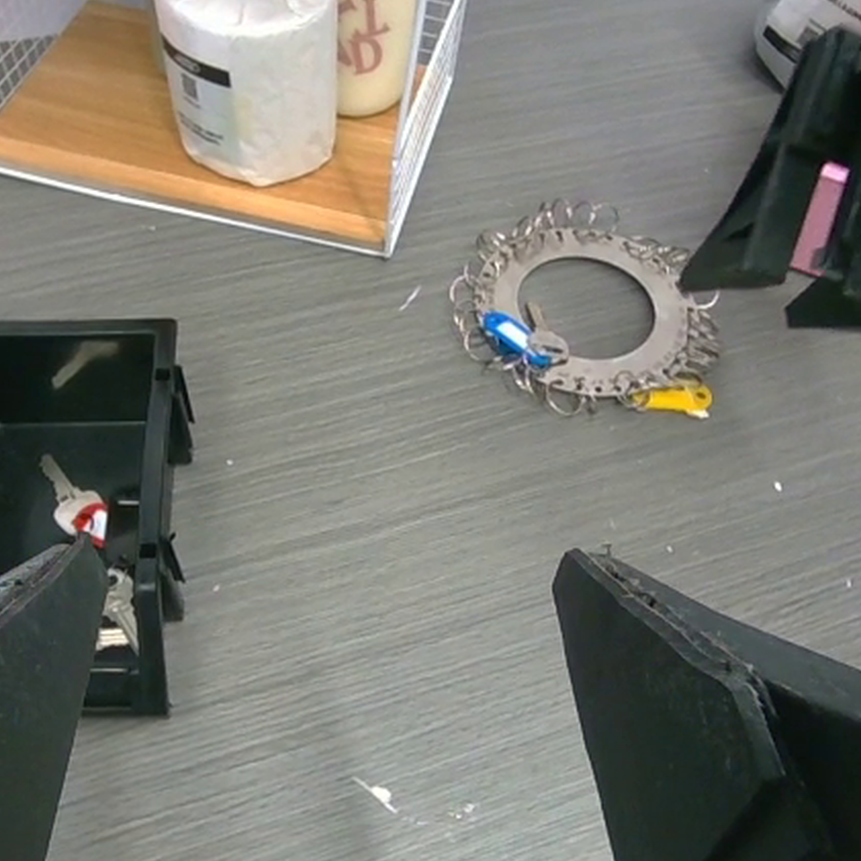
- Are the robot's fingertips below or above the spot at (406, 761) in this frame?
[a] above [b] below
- [a] above
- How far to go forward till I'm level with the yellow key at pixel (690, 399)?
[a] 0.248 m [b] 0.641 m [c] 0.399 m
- [a] 0.248 m
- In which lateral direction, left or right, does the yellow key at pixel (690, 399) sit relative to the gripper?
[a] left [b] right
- [b] right
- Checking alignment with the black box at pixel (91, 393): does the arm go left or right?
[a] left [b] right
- [a] left
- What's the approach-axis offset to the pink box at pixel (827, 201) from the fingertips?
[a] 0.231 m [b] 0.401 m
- [a] 0.231 m
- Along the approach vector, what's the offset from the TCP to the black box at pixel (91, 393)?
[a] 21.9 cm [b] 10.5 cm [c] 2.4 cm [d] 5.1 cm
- [a] 21.9 cm
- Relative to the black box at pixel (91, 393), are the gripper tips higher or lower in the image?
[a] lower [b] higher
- [a] lower
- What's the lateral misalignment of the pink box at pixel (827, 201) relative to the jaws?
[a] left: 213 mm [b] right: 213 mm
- [b] right: 213 mm
